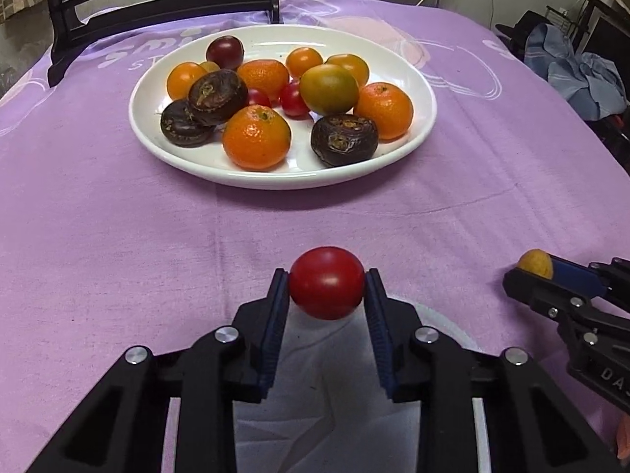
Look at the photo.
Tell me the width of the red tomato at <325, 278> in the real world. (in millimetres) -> Approx. 29 millimetres
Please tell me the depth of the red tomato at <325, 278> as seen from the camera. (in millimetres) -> Approx. 110 millimetres
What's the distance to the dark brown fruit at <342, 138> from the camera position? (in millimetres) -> Approx. 183 millimetres
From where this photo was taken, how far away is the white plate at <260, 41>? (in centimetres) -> Approx. 30.2 centimetres
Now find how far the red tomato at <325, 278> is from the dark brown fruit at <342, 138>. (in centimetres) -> Approx. 10.0 centimetres
